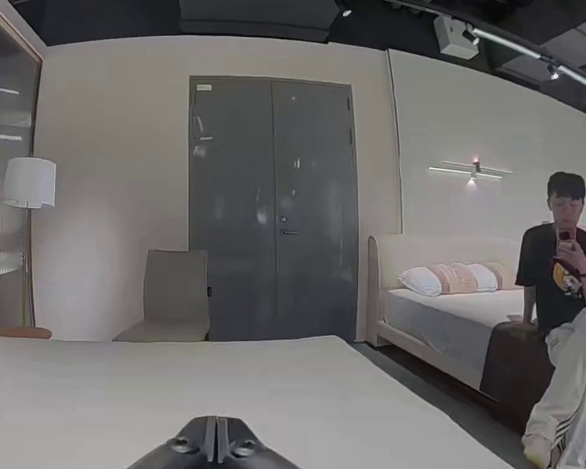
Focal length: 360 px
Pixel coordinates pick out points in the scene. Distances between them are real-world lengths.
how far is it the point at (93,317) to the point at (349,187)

The distance is about 242.5 cm.

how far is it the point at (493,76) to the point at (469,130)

The distance is about 91.3 cm.

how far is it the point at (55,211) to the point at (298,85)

The distance is about 234.2 cm.

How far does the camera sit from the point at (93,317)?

It's roughly 253.9 cm from the lens.

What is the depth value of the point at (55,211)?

249.8 cm from the camera.

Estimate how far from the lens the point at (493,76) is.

Looks like 358.0 cm.

